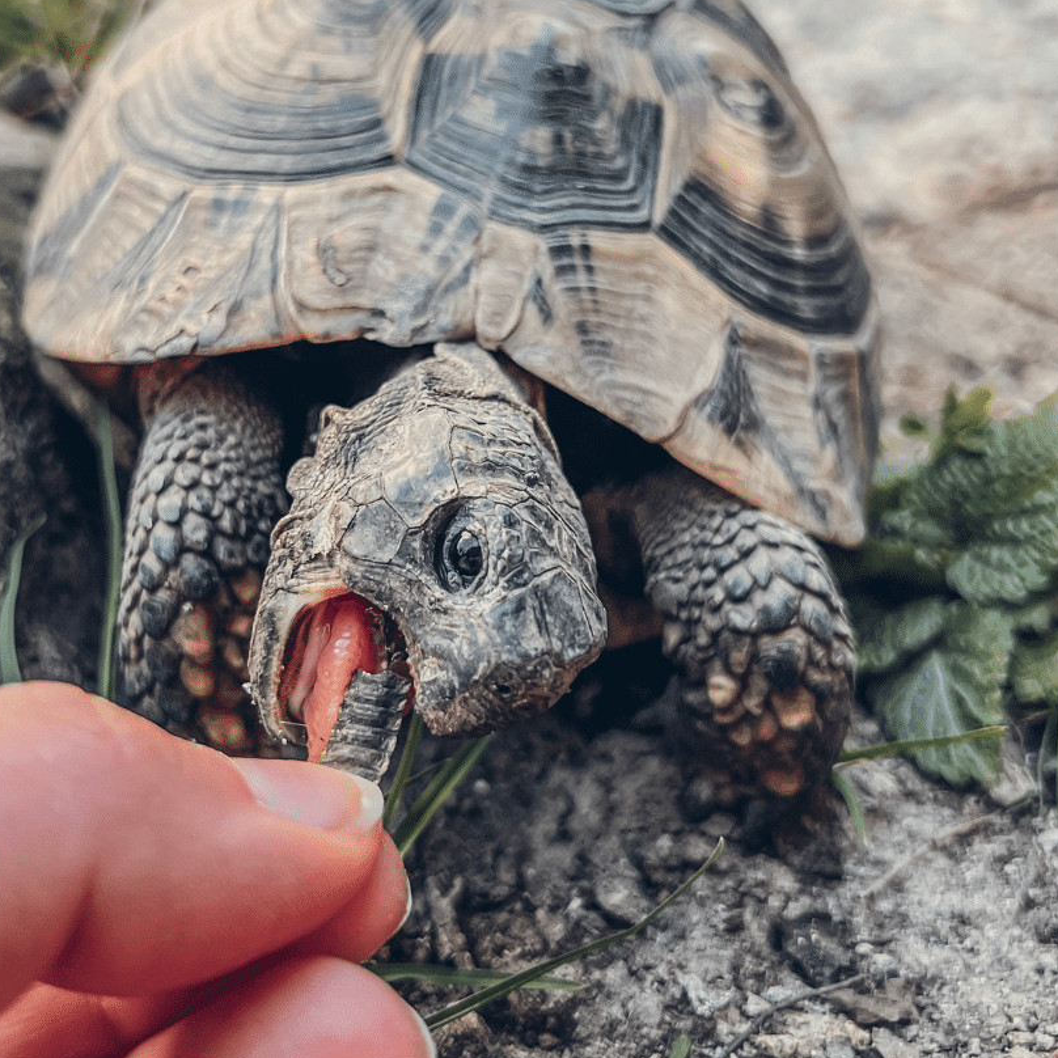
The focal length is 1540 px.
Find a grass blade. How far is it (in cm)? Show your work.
Position in the image: (111, 550)
Endpoints: (101, 401), (109, 699)
Apparent size = √((109 − 101)² + (699 − 401)²) = 298 px
Real size ≈ 3.9 cm
Distance = focal length × real size ÷ apparent size = 1540 × 3.9 ÷ 298 = 20.2 cm
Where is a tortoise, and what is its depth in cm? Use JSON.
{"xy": [469, 335], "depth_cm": 18.7}
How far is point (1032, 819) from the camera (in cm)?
19.2
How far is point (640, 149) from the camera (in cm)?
20.4
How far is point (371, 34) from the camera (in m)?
0.21
